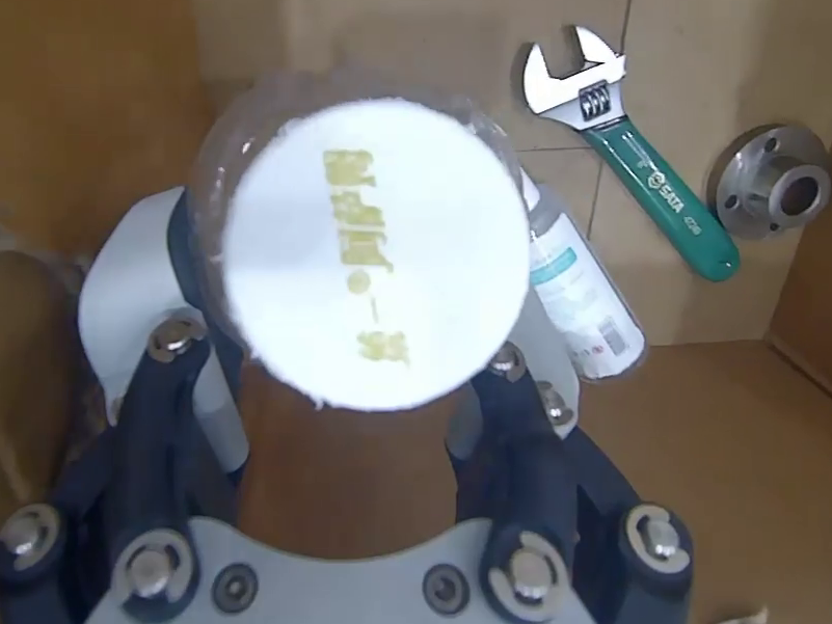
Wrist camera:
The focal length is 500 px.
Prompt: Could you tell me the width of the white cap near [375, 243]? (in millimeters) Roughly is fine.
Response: 44 millimetres

